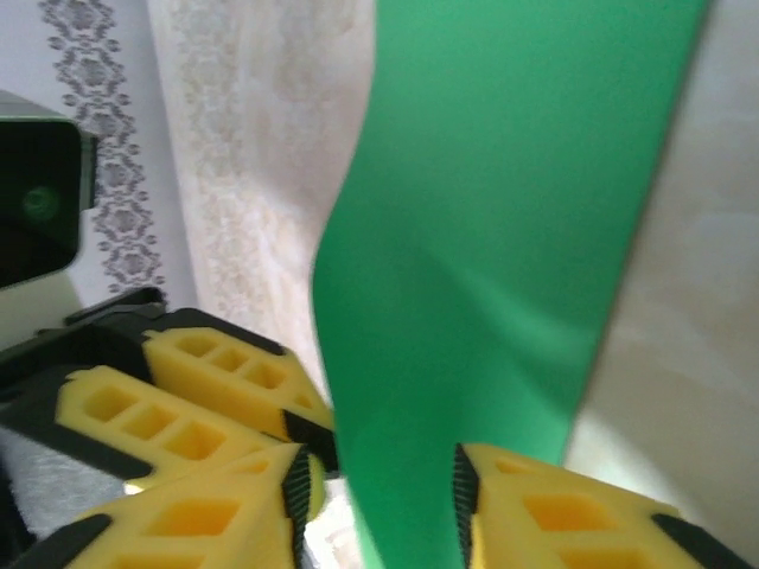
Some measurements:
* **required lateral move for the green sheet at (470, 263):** right
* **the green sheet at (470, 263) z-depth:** 0.122 meters
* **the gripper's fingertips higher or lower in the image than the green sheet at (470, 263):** lower
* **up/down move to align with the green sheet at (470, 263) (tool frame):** up by 0.025 meters
